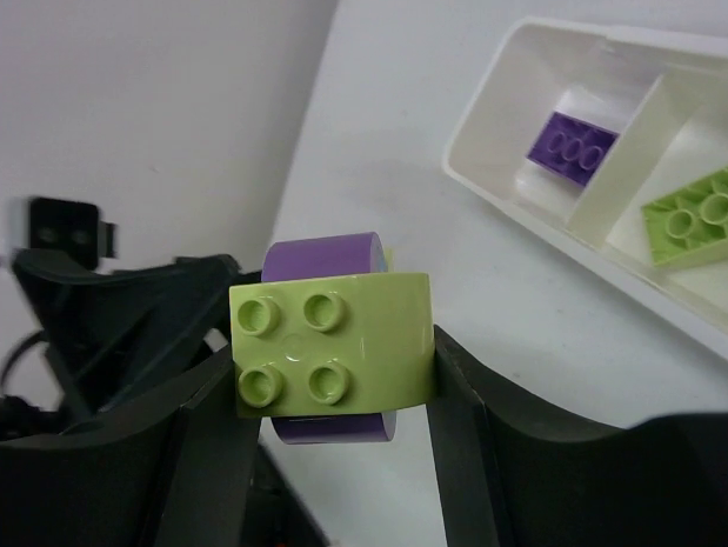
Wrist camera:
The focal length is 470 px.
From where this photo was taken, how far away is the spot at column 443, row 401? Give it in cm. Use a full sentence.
Judging by eye, the spot at column 443, row 401 is 11.4 cm from the camera.
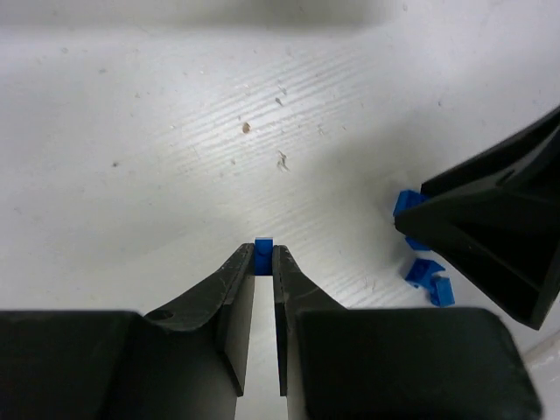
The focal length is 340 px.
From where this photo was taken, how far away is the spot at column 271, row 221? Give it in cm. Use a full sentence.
Judging by eye, the spot at column 271, row 221 is 18.8 cm from the camera.
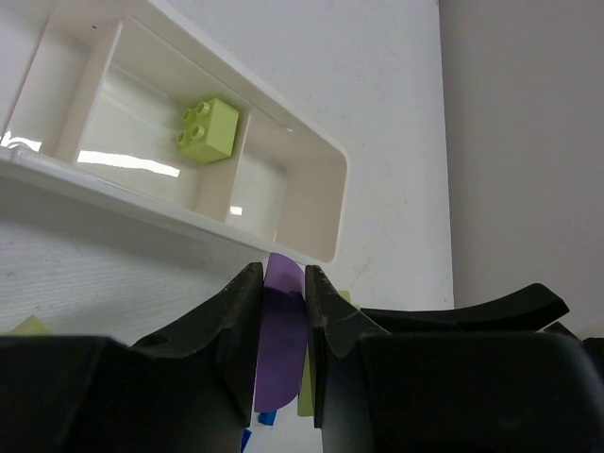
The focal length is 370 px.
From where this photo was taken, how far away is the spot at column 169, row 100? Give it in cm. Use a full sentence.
Judging by eye, the spot at column 169, row 100 is 23.3 cm from the camera.
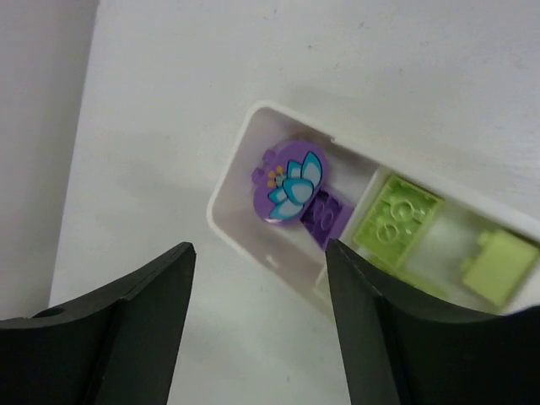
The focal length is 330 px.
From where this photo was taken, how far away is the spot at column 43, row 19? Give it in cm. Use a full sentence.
Judging by eye, the spot at column 43, row 19 is 53.0 cm from the camera.
